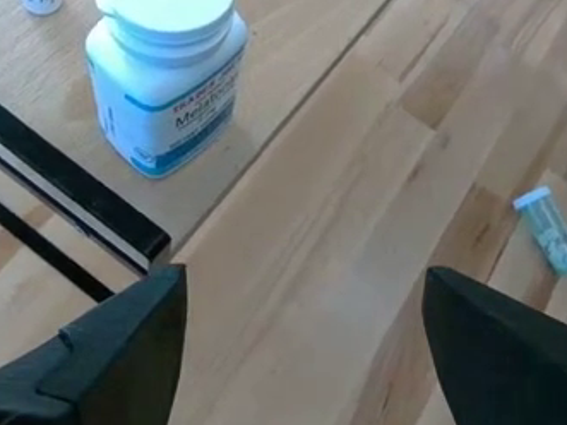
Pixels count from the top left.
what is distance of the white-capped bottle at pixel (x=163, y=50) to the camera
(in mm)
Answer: Its depth is about 160 mm.
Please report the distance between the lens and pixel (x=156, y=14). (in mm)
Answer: Roughly 154 mm from the viewpoint.
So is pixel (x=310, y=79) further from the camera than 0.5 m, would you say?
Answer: nope
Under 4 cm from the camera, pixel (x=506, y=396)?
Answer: nope
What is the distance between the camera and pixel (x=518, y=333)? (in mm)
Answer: About 78 mm.
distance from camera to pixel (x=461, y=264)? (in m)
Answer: Looks like 0.403 m.
